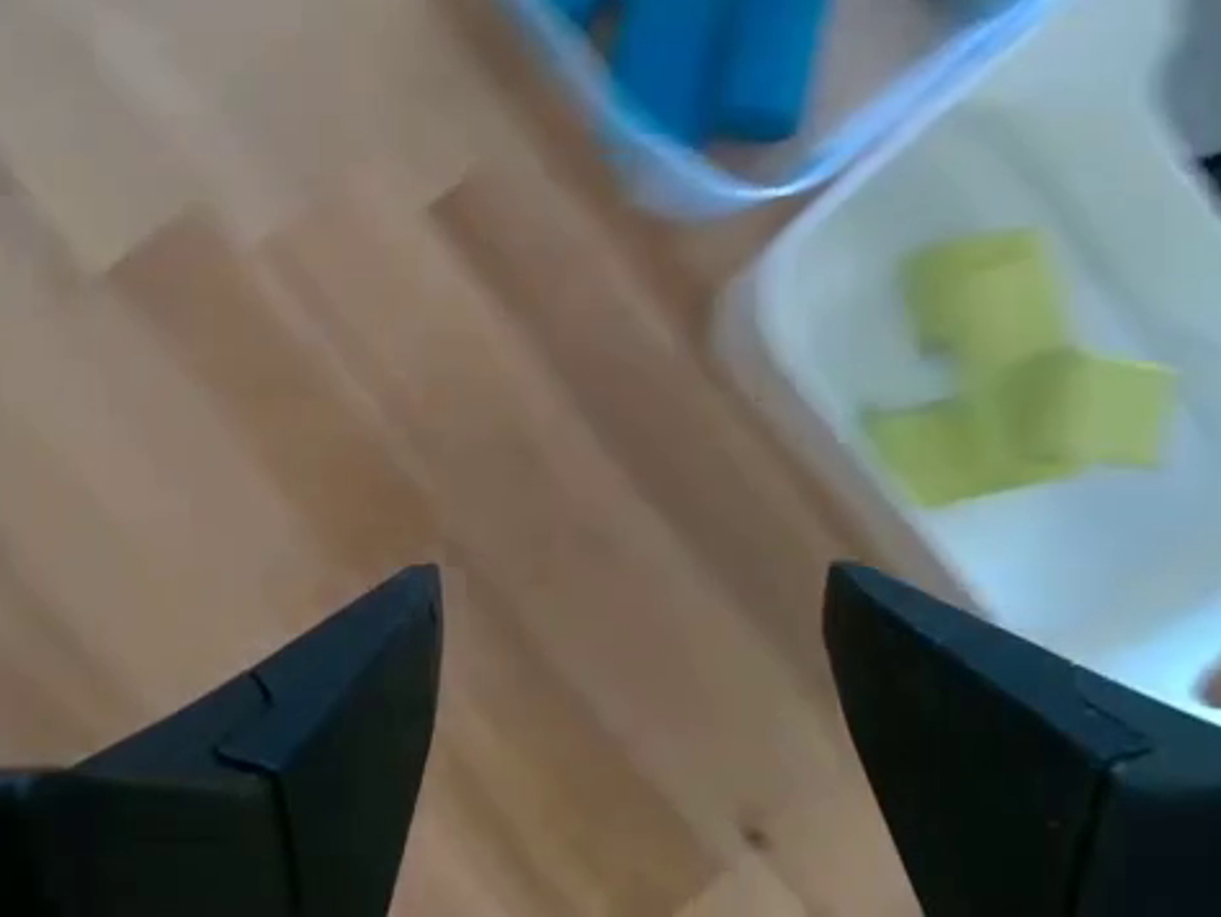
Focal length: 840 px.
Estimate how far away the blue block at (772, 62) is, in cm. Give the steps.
Physical size ≈ 2.7 cm
Endpoints: (728, 54), (814, 70)
Size in the image = √((814 - 728)² + (70 - 54)²) = 87 px
Depth = focal length · physical size / size in the image = 840 · 2.7 / 87 = 26.1 cm
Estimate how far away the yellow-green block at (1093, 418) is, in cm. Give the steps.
Physical size ≈ 3.0 cm
Endpoints: (1090, 463), (1098, 357)
Size in the image = √((1098 - 1090)² + (463 - 357)²) = 106 px
Depth = focal length · physical size / size in the image = 840 · 3.0 / 106 = 23.8 cm
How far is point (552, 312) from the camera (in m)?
0.28
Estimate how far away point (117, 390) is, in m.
0.26
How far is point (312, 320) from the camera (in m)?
0.27
